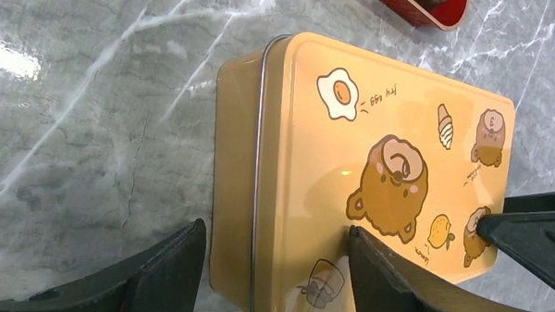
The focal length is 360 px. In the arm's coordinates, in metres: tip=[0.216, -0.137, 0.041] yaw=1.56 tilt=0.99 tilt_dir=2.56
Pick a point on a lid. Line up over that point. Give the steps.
Lid: pixel (385, 168)
Going straight down, the gripper lands at: (275, 231)
Gap right in the picture ~ 0.046 m
Gap up in the picture ~ 0.025 m
Picture right, in the arm's axes = (cos(yaw), sin(yaw)) = (cos(1.56), sin(1.56)) = (0.011, 1.000)
Picture up, in the arm's axes = (-sin(yaw), cos(yaw)) = (-1.000, 0.011)
Move = gap right * picture right + gap up * picture up = 0.046 * (0.011, 1.000) + 0.025 * (-1.000, 0.011) = (-0.024, 0.046) m
New position = tip + move = (0.216, -0.137) + (-0.024, 0.046) = (0.192, -0.091) m
Length of the move = sqrt((-0.024)**2 + 0.046**2) = 0.052 m
Already lined up (within 0.02 m)? 0.052 >= 0.02, so no
